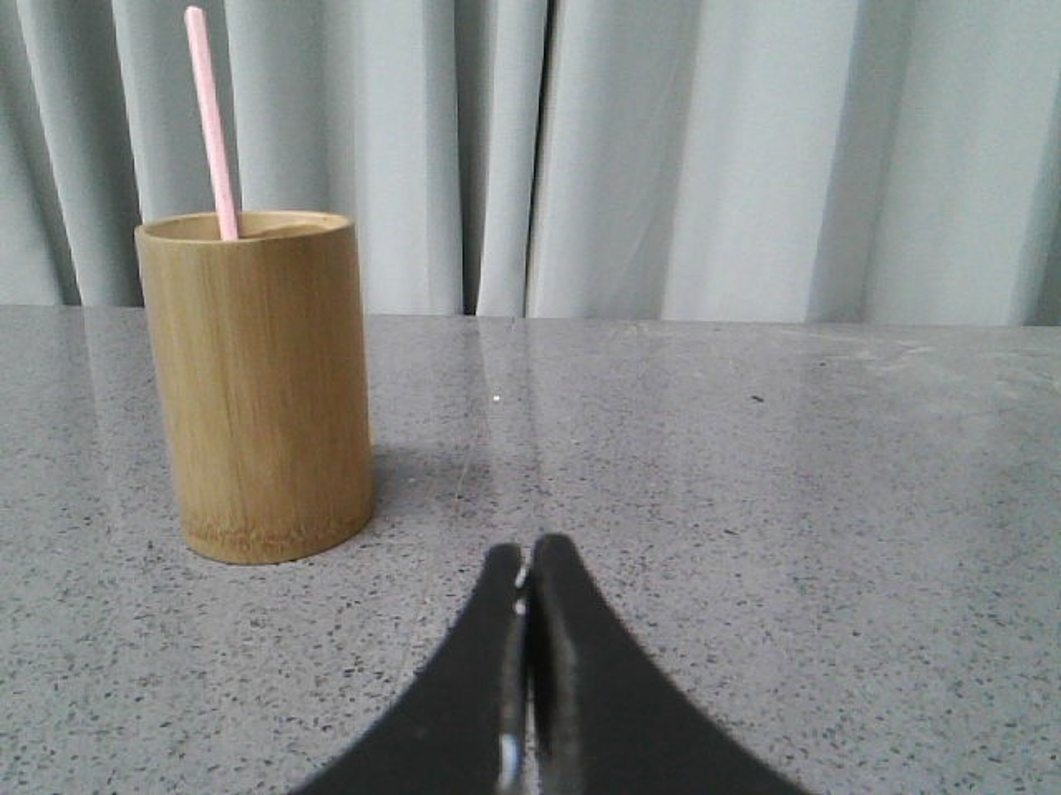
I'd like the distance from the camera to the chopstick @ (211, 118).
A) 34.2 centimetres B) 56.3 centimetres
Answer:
A
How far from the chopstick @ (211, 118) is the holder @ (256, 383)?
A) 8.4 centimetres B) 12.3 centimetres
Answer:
B
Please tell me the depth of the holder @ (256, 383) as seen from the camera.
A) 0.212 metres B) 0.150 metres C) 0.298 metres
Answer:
C
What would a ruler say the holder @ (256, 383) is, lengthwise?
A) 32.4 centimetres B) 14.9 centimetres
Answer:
B
